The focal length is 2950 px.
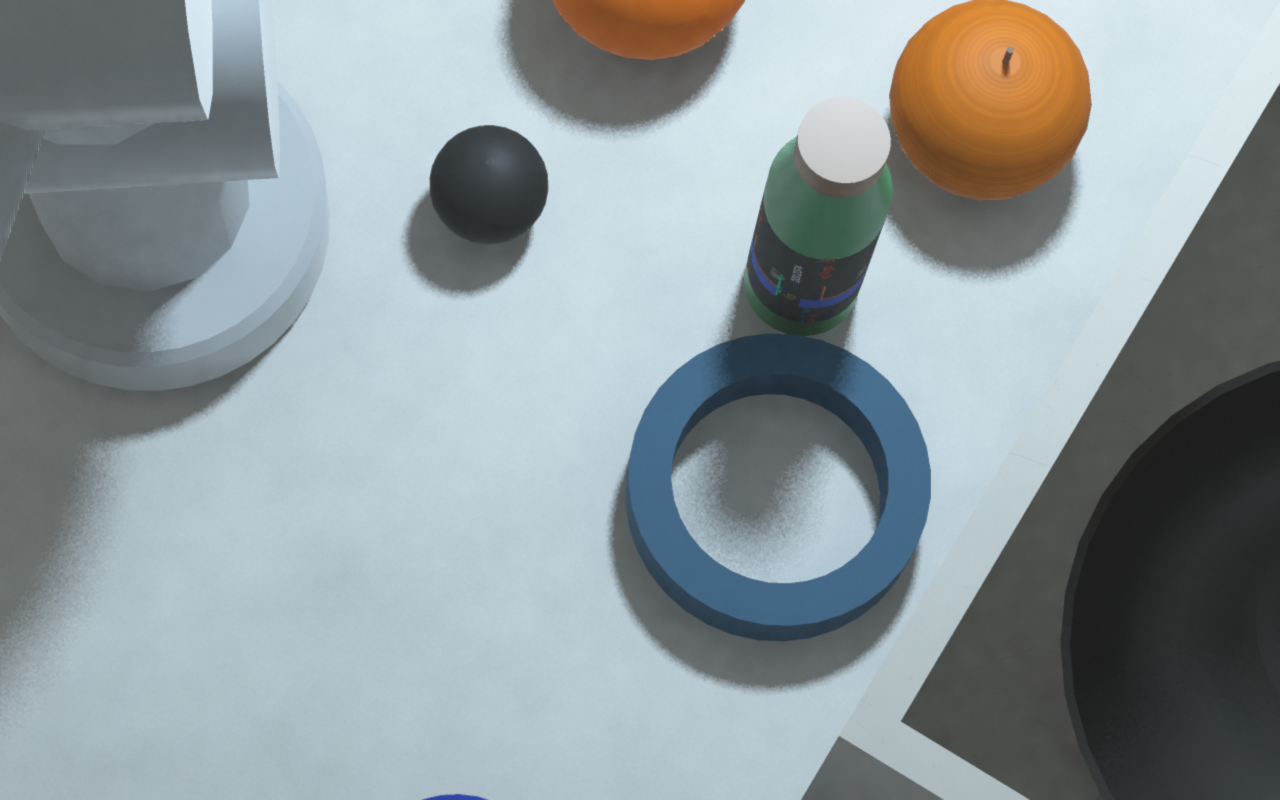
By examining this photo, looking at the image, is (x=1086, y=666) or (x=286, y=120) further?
(x=286, y=120)

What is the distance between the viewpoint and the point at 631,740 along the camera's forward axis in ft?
3.35

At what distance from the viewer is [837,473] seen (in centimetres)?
105.4

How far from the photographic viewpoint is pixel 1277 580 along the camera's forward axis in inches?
37.23

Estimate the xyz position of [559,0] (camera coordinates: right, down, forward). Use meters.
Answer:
(-0.029, -0.143, 1.060)

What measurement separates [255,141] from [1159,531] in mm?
308

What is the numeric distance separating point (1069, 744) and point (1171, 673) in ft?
0.28

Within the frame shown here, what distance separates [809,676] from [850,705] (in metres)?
0.02

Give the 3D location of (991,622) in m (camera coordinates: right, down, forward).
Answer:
(0.124, 0.078, 1.037)

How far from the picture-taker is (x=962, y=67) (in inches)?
40.69

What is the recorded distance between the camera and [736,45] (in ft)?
3.62

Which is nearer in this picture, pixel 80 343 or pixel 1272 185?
pixel 80 343

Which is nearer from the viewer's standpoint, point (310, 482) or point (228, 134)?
point (228, 134)

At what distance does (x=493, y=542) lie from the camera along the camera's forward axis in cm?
104.0

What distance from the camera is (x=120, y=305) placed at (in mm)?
1022

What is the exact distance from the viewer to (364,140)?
3.554ft

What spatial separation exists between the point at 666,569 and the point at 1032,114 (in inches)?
8.05
